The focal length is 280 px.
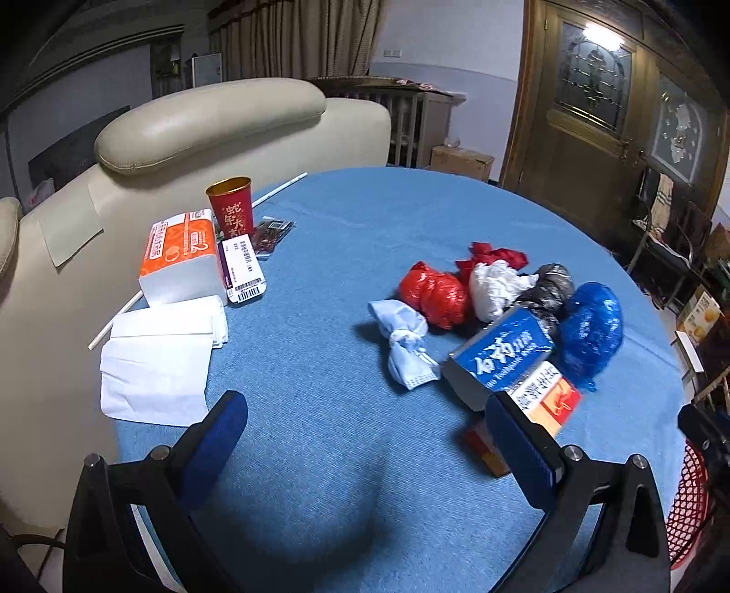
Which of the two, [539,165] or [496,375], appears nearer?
[496,375]

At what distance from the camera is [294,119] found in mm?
501

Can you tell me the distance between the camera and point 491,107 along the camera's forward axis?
5.698 feet

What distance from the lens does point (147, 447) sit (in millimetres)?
164

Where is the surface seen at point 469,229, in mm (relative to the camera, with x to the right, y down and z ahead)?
(178, -139, 433)

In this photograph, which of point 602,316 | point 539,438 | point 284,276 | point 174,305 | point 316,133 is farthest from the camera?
point 316,133

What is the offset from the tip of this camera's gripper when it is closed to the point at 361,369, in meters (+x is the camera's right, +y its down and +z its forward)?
(-0.001, 0.015, 0.109)

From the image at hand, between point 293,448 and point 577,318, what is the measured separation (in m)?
0.25

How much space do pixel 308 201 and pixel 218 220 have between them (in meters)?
0.18

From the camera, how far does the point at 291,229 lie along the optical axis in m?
0.41

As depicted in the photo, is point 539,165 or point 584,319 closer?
point 584,319

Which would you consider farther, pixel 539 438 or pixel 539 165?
pixel 539 165

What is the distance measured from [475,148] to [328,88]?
1.37 m

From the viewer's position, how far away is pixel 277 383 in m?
0.23

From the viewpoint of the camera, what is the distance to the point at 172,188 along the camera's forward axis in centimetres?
37.9

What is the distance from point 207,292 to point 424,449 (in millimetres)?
259

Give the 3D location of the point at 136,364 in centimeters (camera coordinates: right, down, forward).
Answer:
(-20.9, 4.8, 19.2)

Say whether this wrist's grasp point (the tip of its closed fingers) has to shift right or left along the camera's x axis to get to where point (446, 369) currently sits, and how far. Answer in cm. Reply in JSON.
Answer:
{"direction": "right", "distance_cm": 6.6}

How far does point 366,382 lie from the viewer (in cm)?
23.0

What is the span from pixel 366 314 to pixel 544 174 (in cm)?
256.3

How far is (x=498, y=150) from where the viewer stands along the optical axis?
1.97 metres

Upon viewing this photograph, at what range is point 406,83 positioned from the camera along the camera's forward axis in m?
1.56

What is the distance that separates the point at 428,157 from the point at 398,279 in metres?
2.06

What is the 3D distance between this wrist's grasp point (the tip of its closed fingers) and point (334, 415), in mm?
92

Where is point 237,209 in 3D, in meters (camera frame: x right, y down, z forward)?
(-0.181, -0.147, 0.353)

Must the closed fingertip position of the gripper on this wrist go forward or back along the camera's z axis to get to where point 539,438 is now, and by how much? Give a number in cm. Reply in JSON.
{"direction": "back", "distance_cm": 6.1}

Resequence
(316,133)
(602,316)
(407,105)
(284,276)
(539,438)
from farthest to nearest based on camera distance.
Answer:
(407,105) > (316,133) > (284,276) > (602,316) > (539,438)
